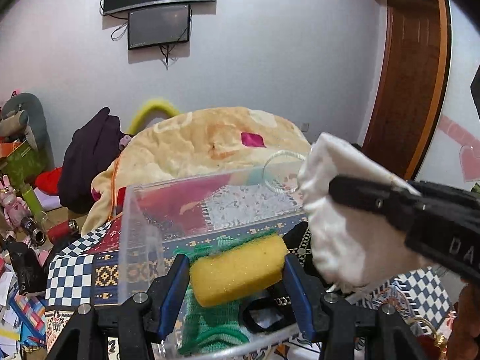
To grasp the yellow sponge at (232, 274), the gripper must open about 30 mm.
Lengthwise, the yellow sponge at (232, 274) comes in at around 58 mm.
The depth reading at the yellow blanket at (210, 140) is 656 mm.
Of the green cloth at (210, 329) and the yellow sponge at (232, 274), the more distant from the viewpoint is the green cloth.
